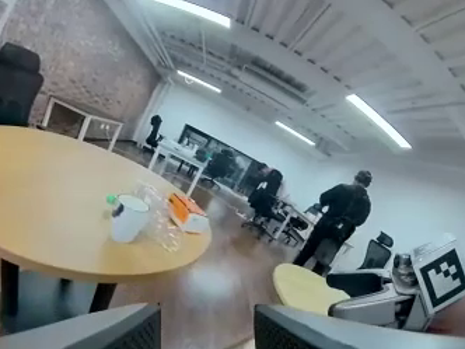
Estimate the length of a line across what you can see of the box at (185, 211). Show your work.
True span ≈ 17.2 cm
Endpoints: (169, 196), (204, 230)
Span in the image = √((204 − 169)² + (230 − 196)²) = 49 px
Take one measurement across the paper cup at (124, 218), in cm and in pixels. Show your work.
True span ≈ 7.4 cm
Endpoints: (112, 214), (144, 225)
Span in the image = √((144 − 112)² + (225 − 214)²) = 34 px
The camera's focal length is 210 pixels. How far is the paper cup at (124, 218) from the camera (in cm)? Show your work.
Depth = focal length × true span ÷ span in the image = 210 × 7.4 ÷ 34 = 45.7 cm
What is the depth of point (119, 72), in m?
3.936
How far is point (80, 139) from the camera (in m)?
2.692
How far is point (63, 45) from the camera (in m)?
2.223
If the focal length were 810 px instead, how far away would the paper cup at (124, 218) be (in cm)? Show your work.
Depth = focal length × true span ÷ span in the image = 810 × 7.4 ÷ 34 = 176.3 cm
